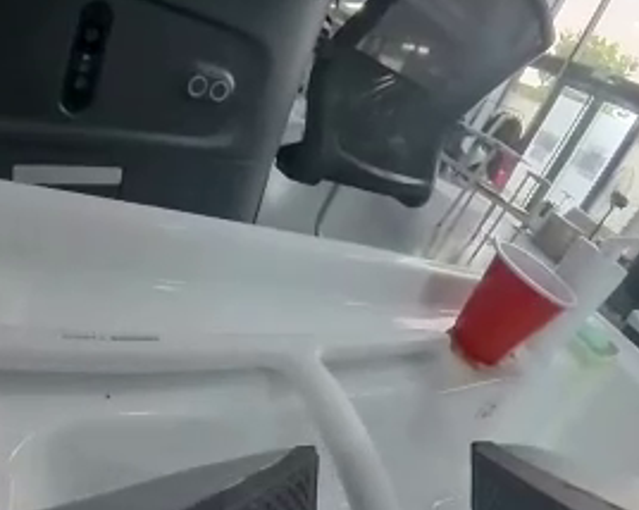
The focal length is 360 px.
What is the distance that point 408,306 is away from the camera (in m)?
0.26

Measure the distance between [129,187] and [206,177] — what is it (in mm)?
88

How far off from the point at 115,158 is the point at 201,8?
0.15 metres

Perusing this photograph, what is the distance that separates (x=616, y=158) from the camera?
3.46 m

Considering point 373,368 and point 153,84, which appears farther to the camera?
point 153,84

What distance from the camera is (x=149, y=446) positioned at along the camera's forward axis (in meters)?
0.11

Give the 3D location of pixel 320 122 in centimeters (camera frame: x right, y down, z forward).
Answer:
(-0.2, -26.1, 69.4)

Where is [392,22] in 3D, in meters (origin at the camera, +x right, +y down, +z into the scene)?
(0.122, -0.441, 0.605)

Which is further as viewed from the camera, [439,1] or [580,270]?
[439,1]

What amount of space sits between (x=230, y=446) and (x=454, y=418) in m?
0.13

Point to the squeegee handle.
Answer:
[344, 453]

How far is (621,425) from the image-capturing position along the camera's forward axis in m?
0.24

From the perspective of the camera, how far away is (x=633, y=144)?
329.4 centimetres

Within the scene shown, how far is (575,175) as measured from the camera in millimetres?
3921

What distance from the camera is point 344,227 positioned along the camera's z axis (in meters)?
1.60

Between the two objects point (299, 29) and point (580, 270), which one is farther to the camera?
point (299, 29)

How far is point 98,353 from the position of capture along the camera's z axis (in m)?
0.12

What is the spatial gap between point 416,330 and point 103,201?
0.20m
